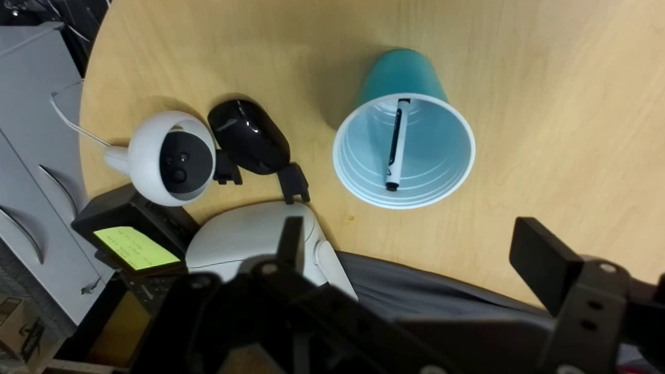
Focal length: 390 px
In this picture, how far from the camera is the light-teal cup located at column 405, row 76? Tell me briefly. 26.7 cm.
Between the light-teal cup located at column 405, row 76 and the black mouse located at column 250, row 136, what's the distance? Tell me briefly. Approximately 16.9 cm.
How much distance lies between the white controller located at column 171, row 156 and the spot at pixel column 72, row 160, point to point? Tell me briefly. 93.4 cm
Looking at this photo, is the white controller located at column 171, row 156 farther from the camera than the marker located at column 397, row 145? Yes.
Tell me how far into the scene the black mouse located at column 250, row 136 sits, measured from the camera. Tell me briefly. Looks like 37.2 cm.
